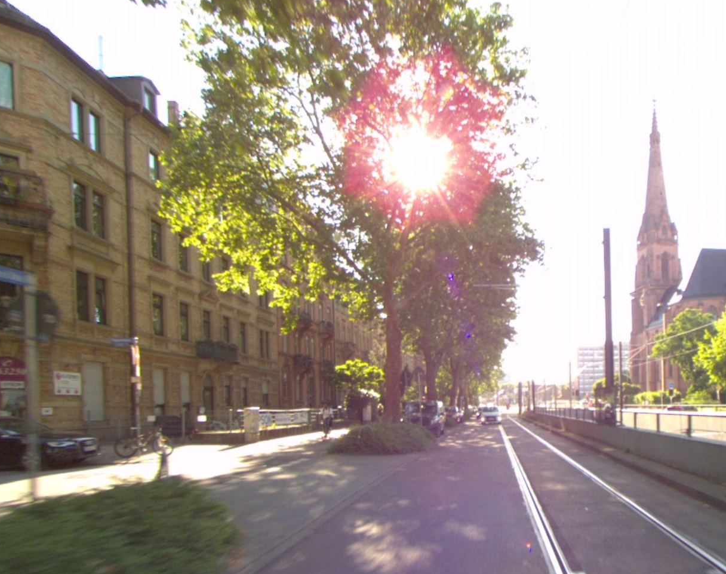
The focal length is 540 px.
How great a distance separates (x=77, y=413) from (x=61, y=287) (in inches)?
188

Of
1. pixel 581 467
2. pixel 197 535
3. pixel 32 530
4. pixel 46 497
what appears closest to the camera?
pixel 197 535

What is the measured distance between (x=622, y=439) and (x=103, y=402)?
2136 centimetres

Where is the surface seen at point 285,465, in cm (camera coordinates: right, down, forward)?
(-203, 479, 1481)

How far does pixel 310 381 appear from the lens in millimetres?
49766

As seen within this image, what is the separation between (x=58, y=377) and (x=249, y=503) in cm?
1625

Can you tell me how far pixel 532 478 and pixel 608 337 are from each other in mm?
7201

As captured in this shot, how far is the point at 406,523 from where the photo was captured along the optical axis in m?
7.37

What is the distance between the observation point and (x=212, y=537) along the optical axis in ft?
19.4

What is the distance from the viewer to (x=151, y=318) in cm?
2874

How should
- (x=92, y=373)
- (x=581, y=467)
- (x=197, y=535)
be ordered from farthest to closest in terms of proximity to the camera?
(x=92, y=373) → (x=581, y=467) → (x=197, y=535)

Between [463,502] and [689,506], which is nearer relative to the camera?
[689,506]

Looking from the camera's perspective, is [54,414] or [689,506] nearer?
[689,506]

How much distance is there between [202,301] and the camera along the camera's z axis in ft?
110

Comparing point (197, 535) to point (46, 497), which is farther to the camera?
point (46, 497)

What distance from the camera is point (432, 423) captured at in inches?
1017

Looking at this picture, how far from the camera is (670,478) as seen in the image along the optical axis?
8872 mm

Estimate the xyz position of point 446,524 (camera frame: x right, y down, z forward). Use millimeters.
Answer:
(1139, 3266, 7075)

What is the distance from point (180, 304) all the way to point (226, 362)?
12.6 ft

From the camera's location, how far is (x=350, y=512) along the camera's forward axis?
861 cm

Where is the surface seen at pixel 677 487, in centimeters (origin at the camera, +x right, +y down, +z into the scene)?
(530, 327, 787)

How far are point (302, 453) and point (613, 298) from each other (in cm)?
1148

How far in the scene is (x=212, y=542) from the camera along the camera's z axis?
547 cm
